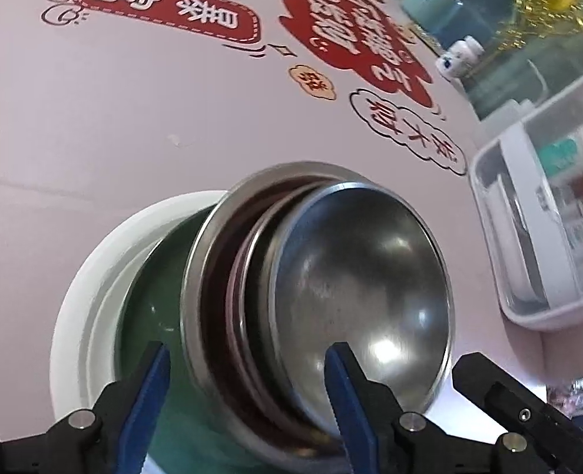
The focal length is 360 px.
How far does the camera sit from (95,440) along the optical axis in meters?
0.062

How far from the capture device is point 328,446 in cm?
13.5

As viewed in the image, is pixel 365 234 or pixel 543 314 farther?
pixel 543 314

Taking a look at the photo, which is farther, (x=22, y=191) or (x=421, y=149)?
(x=421, y=149)

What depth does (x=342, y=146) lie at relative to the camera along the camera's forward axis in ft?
1.115

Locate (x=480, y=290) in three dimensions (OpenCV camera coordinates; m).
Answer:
(0.220, 0.058, 0.377)

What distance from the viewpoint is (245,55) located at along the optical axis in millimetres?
329

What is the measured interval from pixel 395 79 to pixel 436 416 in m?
0.434

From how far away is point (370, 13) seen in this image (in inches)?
22.60

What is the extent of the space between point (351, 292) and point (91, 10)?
33.9 centimetres

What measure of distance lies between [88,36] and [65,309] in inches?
9.56

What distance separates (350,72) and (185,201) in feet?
1.023

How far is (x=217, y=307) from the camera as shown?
13.0 centimetres

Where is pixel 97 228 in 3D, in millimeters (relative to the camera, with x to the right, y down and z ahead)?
(-114, -6, 194)

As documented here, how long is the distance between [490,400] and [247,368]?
101mm

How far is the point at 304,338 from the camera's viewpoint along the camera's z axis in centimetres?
13.6

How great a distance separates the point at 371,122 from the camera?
38.7 centimetres

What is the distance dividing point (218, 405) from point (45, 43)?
304 millimetres

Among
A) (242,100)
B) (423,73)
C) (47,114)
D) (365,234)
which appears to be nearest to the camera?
(365,234)

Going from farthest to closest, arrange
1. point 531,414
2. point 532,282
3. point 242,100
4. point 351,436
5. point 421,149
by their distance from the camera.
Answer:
point 421,149
point 532,282
point 242,100
point 531,414
point 351,436

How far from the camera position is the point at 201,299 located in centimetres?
13.1

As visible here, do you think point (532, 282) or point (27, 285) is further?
point (532, 282)

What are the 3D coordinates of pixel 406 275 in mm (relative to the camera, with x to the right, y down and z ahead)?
(55, 18, 167)
